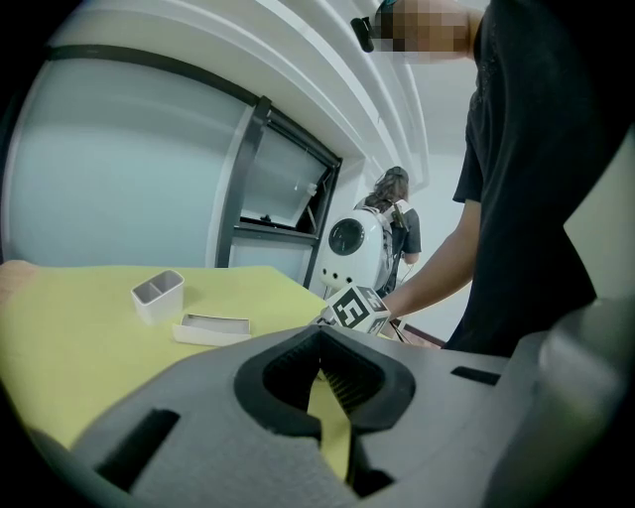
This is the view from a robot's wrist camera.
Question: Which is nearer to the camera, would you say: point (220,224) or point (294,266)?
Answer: Point (220,224) is closest.

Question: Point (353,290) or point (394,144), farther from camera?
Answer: Point (394,144), by depth.

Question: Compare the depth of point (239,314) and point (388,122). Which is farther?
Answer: It would be point (388,122).

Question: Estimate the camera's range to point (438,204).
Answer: That's 1.524 m.

